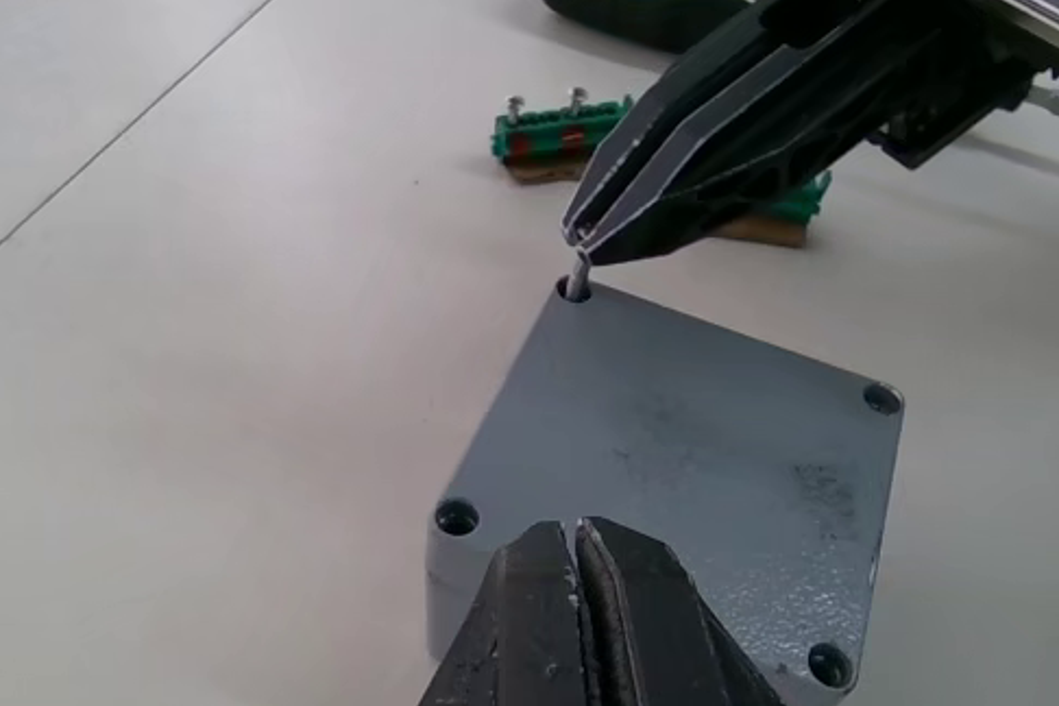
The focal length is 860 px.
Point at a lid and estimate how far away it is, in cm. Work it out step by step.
Pixel: (707, 454)
Endpoints: (460, 463), (881, 535)
Span in the image = sqrt((881 - 460)^2 + (535 - 463)^2) = 427 px
Physical span: about 7.3 cm
Depth = focal length * physical span / span in the image = 860 * 7.3 / 427 = 14.7 cm
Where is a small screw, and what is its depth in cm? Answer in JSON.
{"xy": [576, 277], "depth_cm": 16.5}
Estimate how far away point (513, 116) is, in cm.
26.8
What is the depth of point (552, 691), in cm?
6.4
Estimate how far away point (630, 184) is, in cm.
15.8
